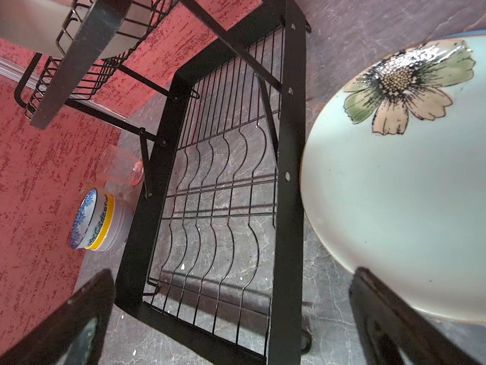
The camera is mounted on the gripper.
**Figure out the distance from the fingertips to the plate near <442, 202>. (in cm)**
It measures 18.5 cm.

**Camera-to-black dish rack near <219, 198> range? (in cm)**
Maybe 35.4 cm.

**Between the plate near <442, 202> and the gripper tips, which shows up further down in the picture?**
In the picture, the gripper tips appear further down.

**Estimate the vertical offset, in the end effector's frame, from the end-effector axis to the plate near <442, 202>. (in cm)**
Move 3.0 cm down.

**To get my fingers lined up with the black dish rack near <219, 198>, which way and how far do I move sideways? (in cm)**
1.0 cm to the left.

